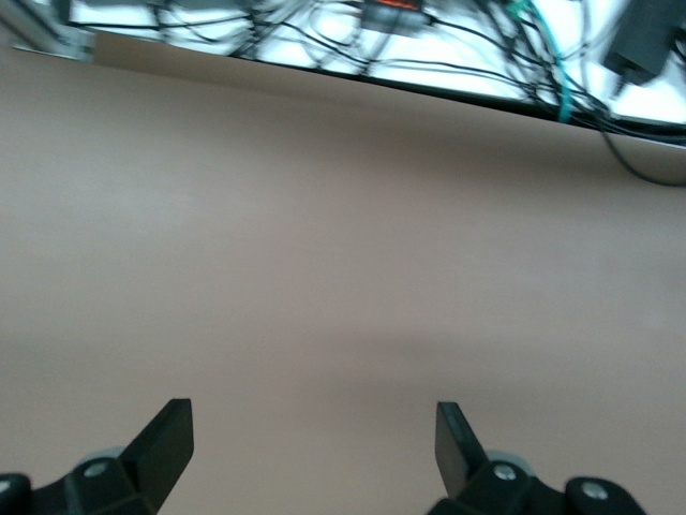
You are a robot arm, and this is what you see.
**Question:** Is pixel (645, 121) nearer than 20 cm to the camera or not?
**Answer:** No

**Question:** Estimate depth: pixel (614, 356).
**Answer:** Pixel (614, 356) sits about 62.0 cm away.

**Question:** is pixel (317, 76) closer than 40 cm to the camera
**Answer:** No

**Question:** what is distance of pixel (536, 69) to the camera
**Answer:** Somewhere near 56.0 cm.

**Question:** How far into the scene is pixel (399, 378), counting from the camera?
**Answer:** The depth is 58.6 cm.

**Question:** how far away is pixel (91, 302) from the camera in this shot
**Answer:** 54.2 cm.

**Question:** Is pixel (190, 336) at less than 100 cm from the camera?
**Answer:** Yes

